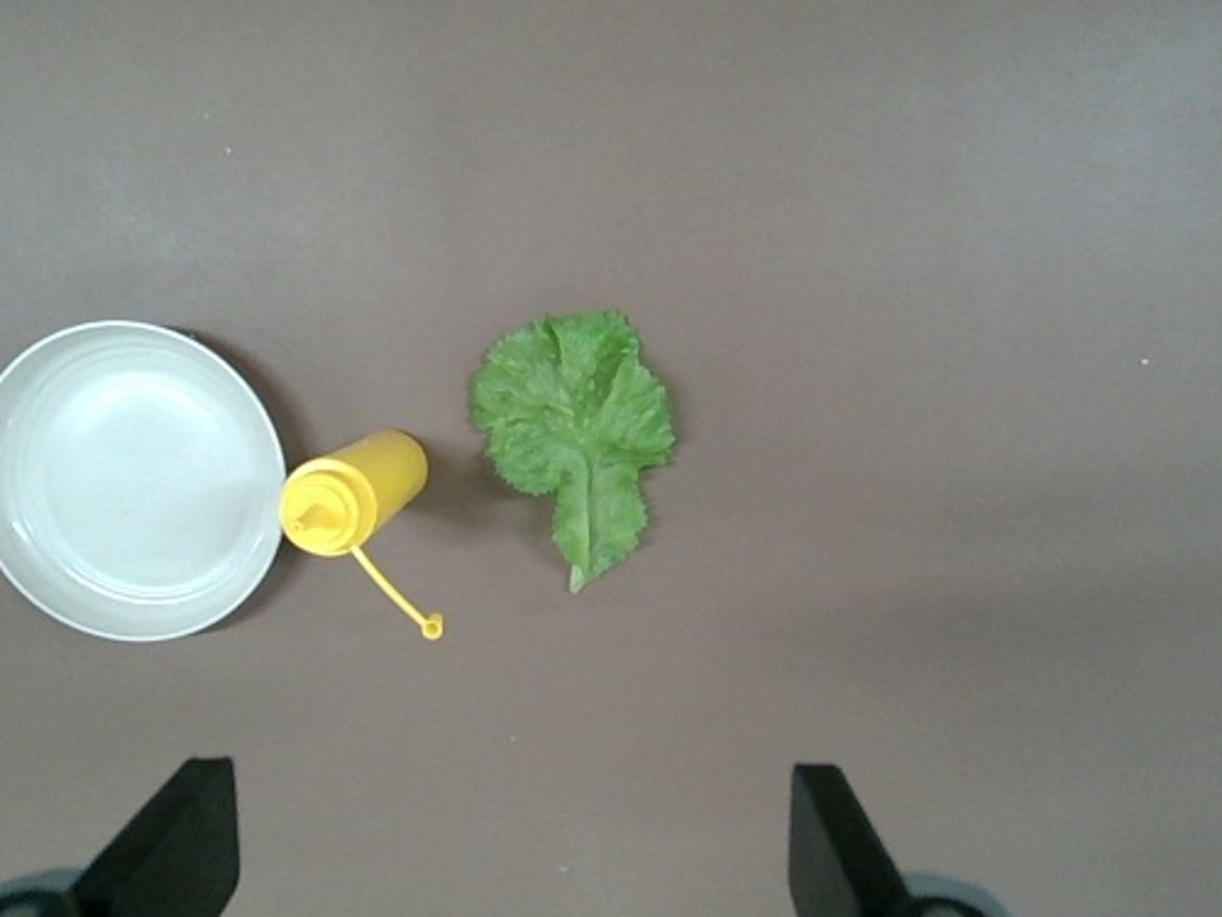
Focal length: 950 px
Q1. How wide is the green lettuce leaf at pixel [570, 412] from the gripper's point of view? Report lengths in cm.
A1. Maybe 10.6 cm.

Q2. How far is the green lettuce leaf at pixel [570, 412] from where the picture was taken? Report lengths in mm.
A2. Looks like 567 mm.

